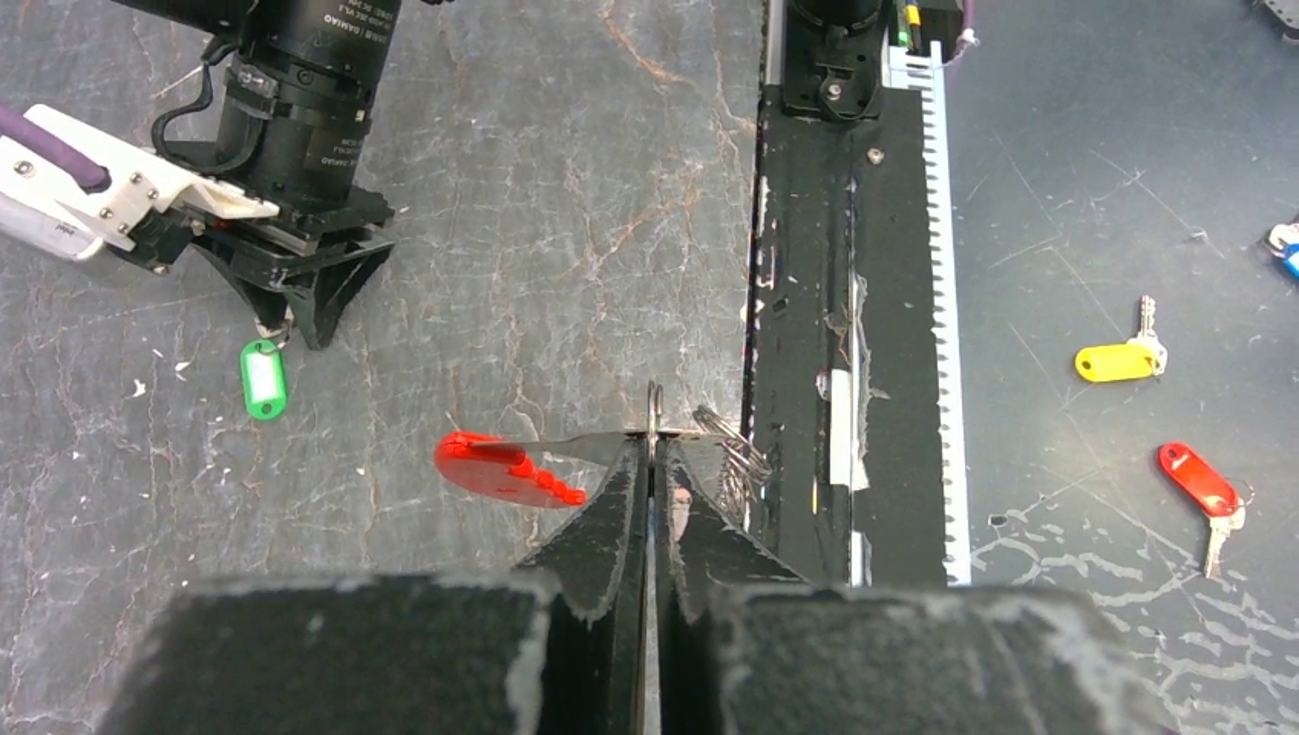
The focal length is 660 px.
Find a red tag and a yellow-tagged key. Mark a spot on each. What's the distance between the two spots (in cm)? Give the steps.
Red tag: pixel (1183, 466), depth ≈ 38.3 cm
Yellow-tagged key: pixel (1106, 363), depth ≈ 40.2 cm
Difference across the image ≈ 6.8 cm
Depth difference = 40.2 − 38.3 = 1.9 cm
Total distance = √(difference across the image² + depth difference²) = √(6.8² + 1.9²) = 7.1 cm
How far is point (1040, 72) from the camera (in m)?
0.480
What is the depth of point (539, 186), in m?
0.434
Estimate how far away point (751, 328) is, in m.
0.410
